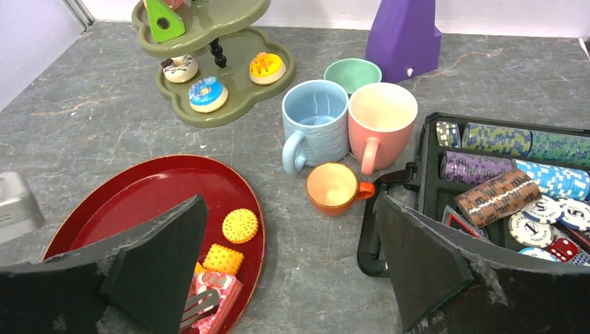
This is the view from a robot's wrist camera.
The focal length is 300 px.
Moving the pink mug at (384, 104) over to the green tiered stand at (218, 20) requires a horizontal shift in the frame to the left.
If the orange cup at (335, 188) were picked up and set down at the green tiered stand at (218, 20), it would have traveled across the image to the left.
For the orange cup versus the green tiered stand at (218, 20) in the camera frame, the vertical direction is down.
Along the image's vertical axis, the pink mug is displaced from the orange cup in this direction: up.
